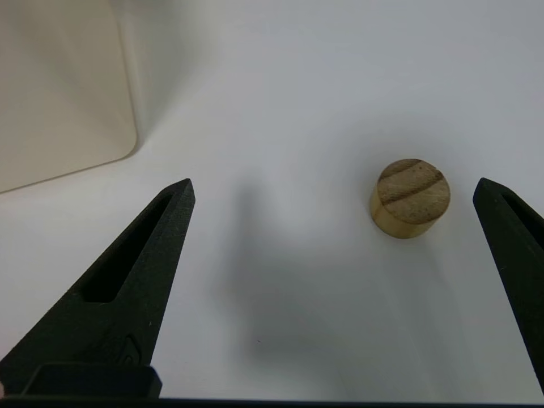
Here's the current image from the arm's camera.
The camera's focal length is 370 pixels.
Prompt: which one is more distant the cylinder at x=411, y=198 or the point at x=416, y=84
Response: point at x=416, y=84

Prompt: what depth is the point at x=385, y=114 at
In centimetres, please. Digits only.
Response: 20.0

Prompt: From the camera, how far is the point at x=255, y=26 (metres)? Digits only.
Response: 0.227

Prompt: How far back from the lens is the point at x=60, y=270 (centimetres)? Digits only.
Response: 18.2

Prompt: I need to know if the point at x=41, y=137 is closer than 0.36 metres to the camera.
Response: Yes.

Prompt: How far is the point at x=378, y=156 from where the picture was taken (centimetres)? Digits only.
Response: 19.1

